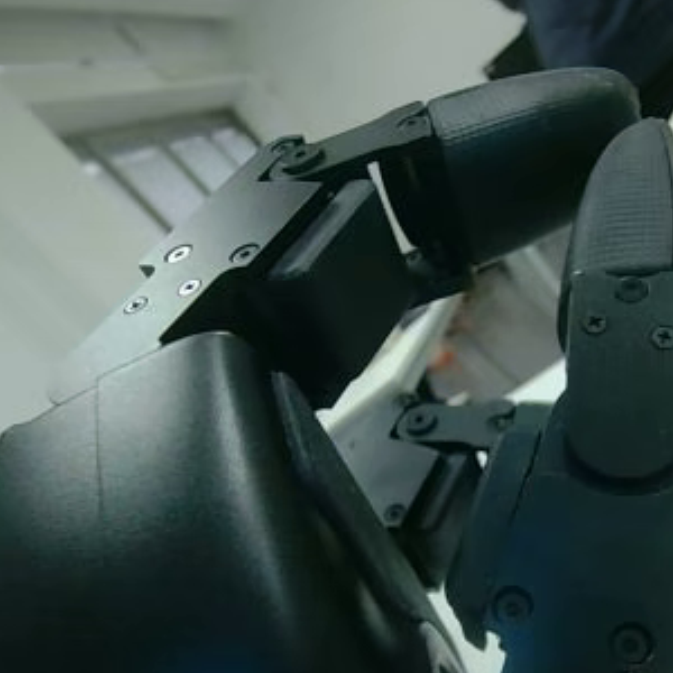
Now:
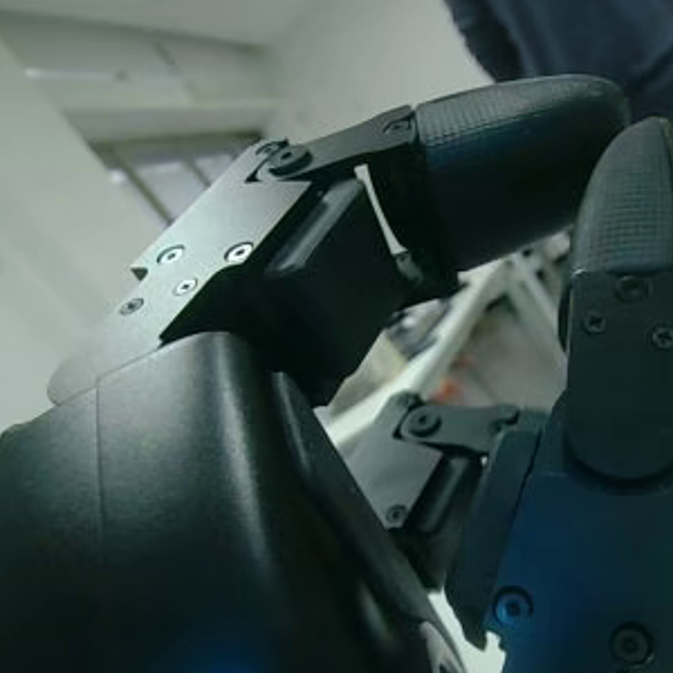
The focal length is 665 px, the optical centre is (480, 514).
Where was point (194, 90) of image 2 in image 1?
[161, 72]
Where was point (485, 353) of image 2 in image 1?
[481, 316]
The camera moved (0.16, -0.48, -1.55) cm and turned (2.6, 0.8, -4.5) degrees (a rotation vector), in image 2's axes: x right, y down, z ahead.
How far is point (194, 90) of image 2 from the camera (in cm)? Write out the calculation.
Same point in image 1: (161, 72)
Lens distortion: small
With the camera's turn undone = (161, 72) rotated by (-2.6, -0.8, 4.5) degrees = (193, 88)
Parallax in y = 88 - 90 = -2 px, too small to triangulate
Depth ≈ 329.8 cm
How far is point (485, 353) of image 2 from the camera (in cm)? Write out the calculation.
Same point in image 1: (481, 316)
Lens distortion: small
With the camera's turn undone = (481, 316) rotated by (-2.6, -0.8, 4.5) degrees = (486, 349)
Parallax in y = 349 - 353 = -4 px, too small to triangulate
Depth ≈ 275.4 cm
